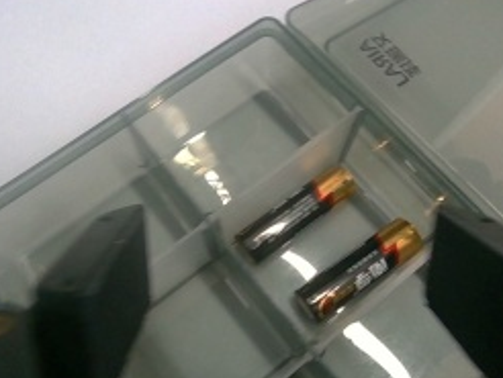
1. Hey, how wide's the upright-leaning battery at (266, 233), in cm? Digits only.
1.2
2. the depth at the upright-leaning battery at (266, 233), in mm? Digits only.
164
